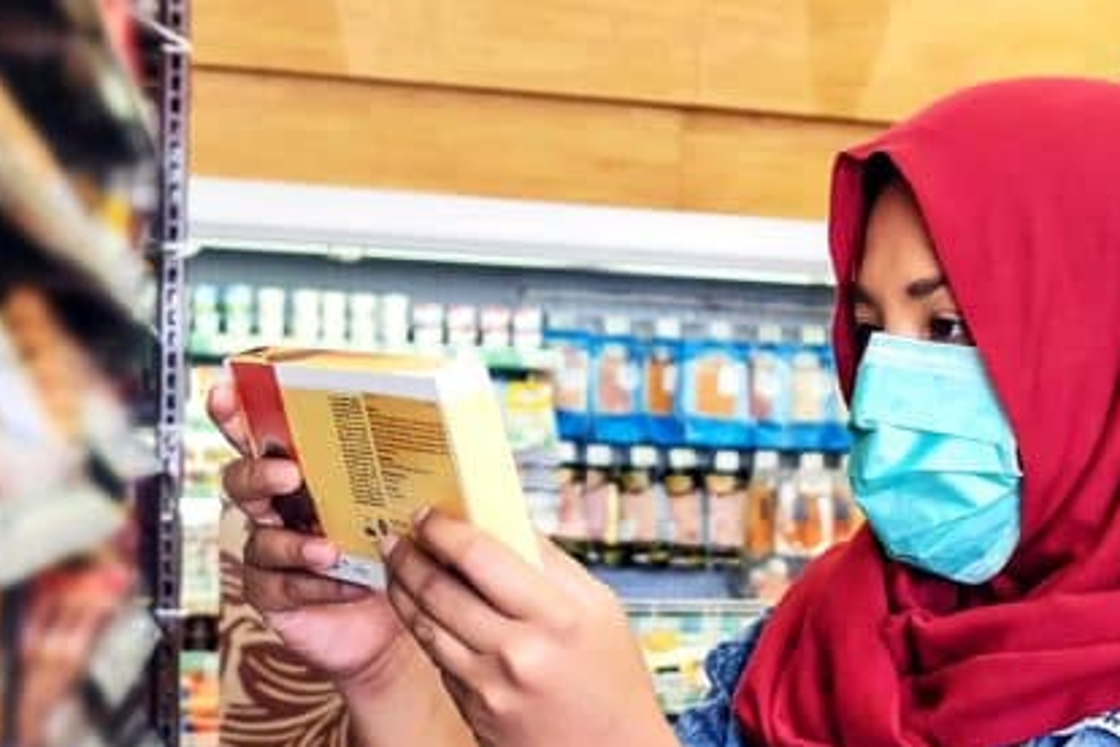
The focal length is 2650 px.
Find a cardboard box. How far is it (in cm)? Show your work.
Location: (385, 447)
Endpoints: (236, 388), (528, 512)
Size in pixels = √((528 - 236)² + (512 - 388)²) = 317 px
Actual size ≈ 16.4 cm
Distance from the camera = focal length · actual size / size in pixels = 2650 · 16.4 / 317 = 137.1 cm
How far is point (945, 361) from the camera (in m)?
1.733
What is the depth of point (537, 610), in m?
1.376
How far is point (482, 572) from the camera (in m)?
1.361
